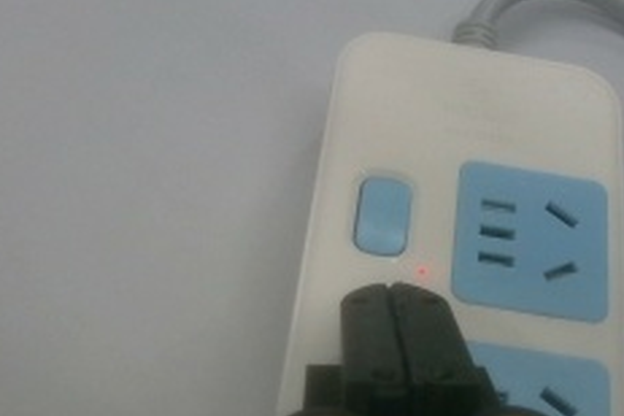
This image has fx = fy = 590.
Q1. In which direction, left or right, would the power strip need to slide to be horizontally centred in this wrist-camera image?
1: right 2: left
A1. 2

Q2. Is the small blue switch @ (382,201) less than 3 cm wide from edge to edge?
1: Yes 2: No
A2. 1

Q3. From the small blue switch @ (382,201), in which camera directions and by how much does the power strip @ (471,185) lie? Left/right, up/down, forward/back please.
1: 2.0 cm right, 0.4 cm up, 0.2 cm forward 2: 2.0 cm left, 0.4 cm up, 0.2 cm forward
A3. 1

